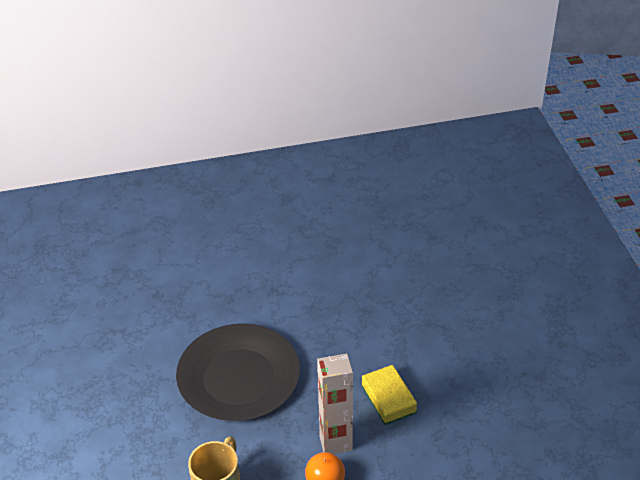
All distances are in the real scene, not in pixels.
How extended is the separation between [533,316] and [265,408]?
0.55 m

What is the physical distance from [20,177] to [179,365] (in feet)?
2.12

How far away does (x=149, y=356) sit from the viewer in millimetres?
1932

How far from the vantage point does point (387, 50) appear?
224.5cm

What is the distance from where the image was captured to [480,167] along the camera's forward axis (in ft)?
7.54

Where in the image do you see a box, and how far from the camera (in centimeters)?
[335,403], 167.5 centimeters

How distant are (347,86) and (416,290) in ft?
1.69

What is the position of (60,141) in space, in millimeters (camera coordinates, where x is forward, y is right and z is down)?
(2216, -547, -208)

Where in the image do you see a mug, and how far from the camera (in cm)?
(215, 461), 170.3 cm

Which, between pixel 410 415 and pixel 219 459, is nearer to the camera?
pixel 219 459

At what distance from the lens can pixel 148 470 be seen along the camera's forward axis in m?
1.75

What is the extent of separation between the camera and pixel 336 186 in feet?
7.42

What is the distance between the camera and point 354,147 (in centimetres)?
235.6

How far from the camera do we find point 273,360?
191.2 centimetres

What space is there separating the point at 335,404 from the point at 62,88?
909 mm

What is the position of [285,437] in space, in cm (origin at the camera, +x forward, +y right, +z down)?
(179.8, -5.9, 33.8)

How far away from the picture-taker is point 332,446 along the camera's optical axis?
5.759ft

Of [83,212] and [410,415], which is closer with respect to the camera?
[410,415]

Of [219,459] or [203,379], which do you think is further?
[203,379]
